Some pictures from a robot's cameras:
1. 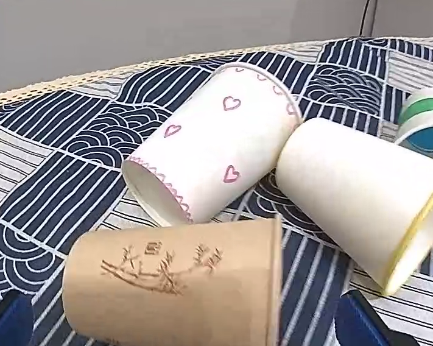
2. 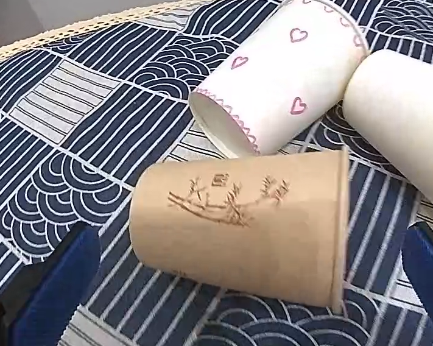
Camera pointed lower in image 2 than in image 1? Yes
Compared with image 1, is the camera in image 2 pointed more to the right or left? Left
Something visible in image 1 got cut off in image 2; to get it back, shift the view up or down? Up
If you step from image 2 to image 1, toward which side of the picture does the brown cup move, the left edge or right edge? Left edge
